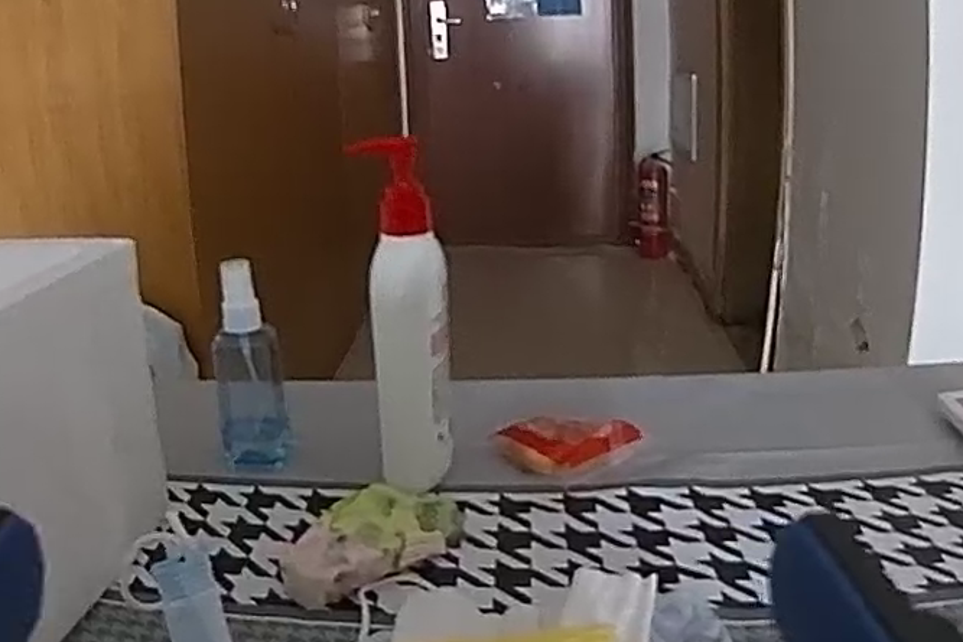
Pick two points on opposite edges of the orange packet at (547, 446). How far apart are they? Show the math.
Physical size: about 8.0 cm
Endpoints: (500, 446), (634, 446)
Size in the image = 634 - 500 = 134 px
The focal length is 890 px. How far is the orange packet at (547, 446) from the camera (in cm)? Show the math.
Distance = focal length * physical size / size in the image = 890 * 8.0 / 134 = 53.1 cm
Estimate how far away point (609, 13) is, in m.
3.727
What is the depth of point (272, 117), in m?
2.043
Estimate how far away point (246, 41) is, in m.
1.840
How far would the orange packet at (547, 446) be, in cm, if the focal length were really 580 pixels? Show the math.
Distance = focal length * physical size / size in the image = 580 * 8.0 / 134 = 34.6 cm
